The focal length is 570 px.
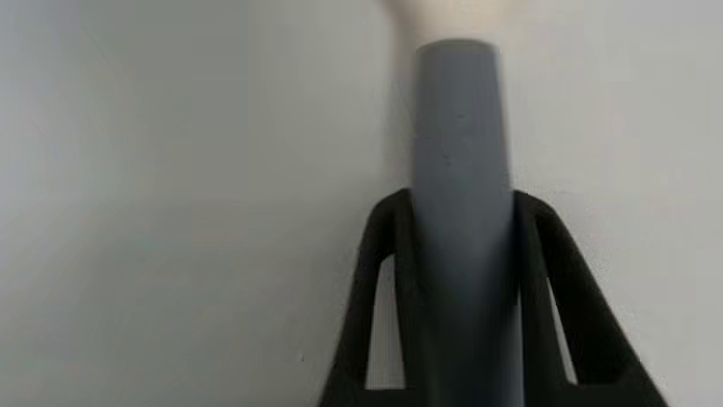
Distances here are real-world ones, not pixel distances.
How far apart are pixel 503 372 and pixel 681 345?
4.9 centimetres

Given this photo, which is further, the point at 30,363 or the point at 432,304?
the point at 30,363

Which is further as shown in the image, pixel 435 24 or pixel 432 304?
pixel 435 24

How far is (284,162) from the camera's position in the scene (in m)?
0.138

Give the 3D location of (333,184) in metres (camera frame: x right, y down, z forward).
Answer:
(-0.006, -0.004, 0.137)

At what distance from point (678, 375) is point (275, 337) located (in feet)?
0.315

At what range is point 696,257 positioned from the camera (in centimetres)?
12.7

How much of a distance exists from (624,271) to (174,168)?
11.0cm

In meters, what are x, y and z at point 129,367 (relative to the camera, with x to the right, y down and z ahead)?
(-0.053, 0.038, 0.136)

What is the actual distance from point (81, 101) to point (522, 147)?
10.6 centimetres

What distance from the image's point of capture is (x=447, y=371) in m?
0.112

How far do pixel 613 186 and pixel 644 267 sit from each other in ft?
0.068

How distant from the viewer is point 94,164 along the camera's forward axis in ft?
0.467

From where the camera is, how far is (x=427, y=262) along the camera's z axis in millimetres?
116

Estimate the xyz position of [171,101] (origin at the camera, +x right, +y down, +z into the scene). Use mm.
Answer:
(-45, -24, 142)

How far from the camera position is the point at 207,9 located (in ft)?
0.474

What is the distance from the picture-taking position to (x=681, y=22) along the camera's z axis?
134 millimetres

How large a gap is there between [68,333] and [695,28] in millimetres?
168

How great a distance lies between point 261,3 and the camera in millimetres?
143

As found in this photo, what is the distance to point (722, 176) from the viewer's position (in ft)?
0.423
